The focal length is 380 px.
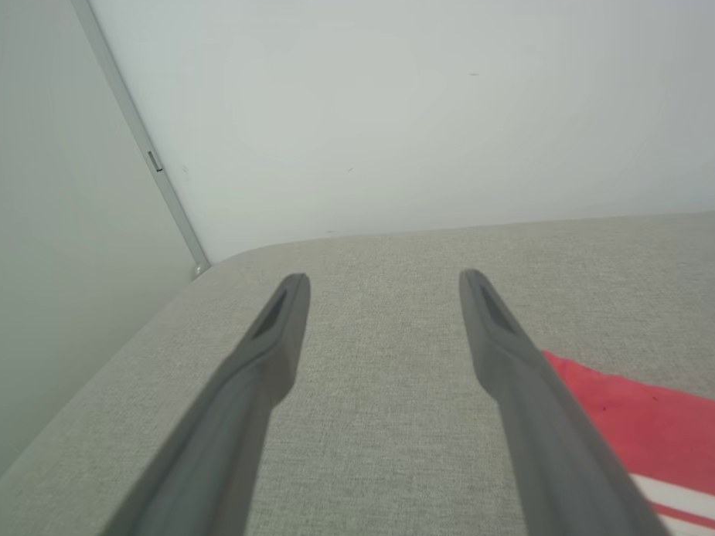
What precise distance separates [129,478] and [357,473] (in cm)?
15.3

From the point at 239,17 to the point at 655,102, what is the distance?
0.606 metres

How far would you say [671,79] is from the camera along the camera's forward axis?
17.46 inches

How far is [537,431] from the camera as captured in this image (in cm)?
6.1

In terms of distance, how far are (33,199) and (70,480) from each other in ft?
1.395

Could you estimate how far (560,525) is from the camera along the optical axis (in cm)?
5.1

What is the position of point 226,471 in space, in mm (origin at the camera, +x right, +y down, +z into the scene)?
(-21, 33, 65)

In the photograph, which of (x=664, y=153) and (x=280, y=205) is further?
(x=280, y=205)

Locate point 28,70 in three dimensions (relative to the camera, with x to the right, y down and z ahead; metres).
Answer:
(-0.435, -0.262, 0.522)

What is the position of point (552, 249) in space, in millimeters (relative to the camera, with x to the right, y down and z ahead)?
(196, -18, 362)

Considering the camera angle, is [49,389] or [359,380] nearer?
[359,380]

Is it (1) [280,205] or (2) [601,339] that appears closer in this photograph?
(2) [601,339]

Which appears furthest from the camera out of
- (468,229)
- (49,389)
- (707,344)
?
(49,389)

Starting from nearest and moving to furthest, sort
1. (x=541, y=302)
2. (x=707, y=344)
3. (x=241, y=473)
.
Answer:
(x=241, y=473) < (x=707, y=344) < (x=541, y=302)

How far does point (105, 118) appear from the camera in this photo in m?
0.630

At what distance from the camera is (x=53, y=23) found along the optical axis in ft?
1.799

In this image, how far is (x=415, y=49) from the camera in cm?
51.7

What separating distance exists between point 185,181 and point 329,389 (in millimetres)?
614

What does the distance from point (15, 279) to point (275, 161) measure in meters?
0.388

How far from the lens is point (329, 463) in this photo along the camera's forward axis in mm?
228

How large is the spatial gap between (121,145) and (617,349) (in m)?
0.747

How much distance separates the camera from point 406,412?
0.793 ft

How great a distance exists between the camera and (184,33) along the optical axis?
591 mm
